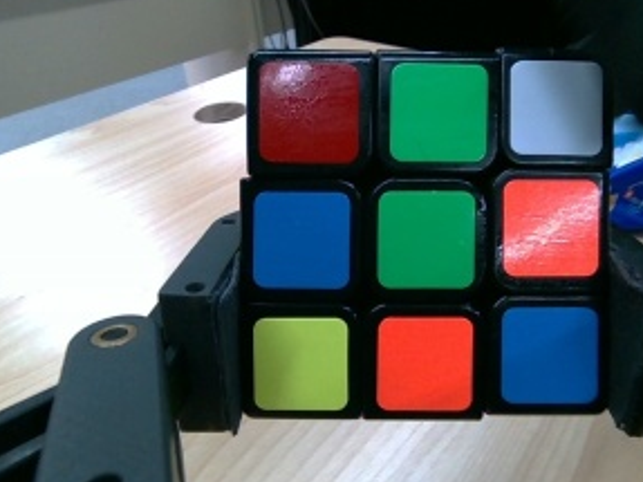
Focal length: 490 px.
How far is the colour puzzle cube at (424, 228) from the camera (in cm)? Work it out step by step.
True span ≈ 6.1 cm
Edge pixels: (422, 418), (427, 52)
Span in pixels = √((427 − 422)² + (418 − 52)²) = 366 px
Distance = focal length × true span ÷ span in pixels = 490 × 6.1 ÷ 366 = 8.2 cm
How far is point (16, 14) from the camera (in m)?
1.25
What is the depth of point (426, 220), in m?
0.08
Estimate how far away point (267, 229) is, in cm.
8.2
